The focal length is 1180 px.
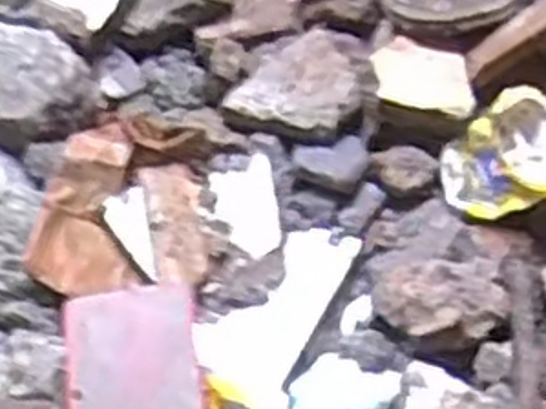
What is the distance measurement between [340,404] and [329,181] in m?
0.170

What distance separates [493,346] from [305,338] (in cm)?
12.6

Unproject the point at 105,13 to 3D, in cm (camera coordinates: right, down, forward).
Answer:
(-13.2, -15.0, 92.4)

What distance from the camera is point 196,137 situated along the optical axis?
0.859 meters

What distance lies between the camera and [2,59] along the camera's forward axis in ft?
2.972

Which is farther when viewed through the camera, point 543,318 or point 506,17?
point 506,17

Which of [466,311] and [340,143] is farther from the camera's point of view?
[340,143]

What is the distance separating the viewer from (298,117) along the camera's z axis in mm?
883

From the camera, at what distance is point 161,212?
842mm

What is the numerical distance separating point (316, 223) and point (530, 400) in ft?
0.649

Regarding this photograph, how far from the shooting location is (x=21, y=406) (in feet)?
2.419

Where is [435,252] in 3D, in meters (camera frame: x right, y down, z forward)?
(0.115, 0.035, 0.844)

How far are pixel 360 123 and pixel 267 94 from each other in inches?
2.90

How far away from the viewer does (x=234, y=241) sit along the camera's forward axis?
0.842 metres

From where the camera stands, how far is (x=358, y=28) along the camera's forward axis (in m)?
0.942

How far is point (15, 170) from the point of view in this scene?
87.6cm

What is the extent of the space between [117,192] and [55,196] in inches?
1.78

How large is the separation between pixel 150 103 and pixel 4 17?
0.139 m

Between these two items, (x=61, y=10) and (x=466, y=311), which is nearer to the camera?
(x=466, y=311)

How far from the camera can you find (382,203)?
2.821 ft

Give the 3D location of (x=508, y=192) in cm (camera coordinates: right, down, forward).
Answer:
(16.5, -0.8, 83.7)
